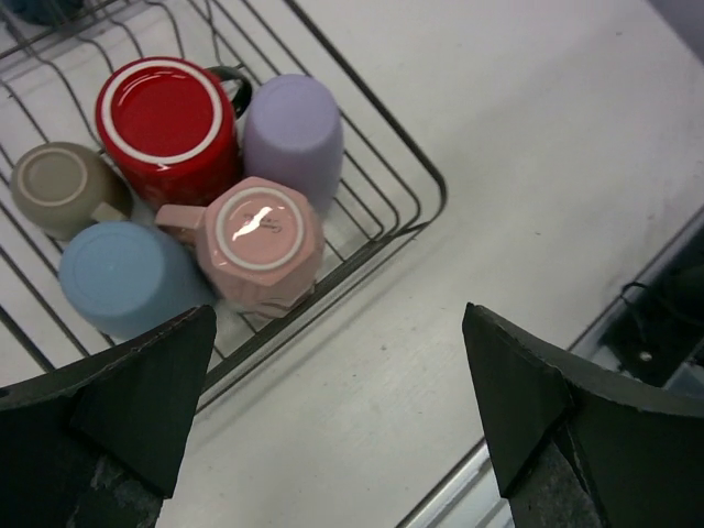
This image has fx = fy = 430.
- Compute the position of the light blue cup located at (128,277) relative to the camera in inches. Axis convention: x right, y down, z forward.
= (-4.7, 0.2, 8.7)
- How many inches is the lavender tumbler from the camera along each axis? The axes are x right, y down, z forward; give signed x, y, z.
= (-1.5, -2.9, 9.9)
